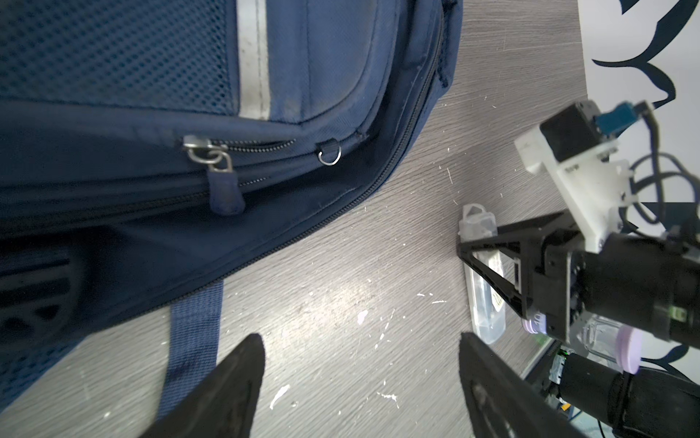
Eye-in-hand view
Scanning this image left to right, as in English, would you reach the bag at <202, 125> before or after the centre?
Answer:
before
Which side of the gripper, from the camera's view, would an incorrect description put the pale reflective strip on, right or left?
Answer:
right
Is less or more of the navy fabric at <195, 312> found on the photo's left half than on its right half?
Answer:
more
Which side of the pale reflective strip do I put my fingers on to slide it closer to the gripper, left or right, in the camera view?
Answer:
left
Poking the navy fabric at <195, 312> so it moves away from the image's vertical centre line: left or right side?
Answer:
right
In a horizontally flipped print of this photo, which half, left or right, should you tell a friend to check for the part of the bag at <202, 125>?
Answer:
right
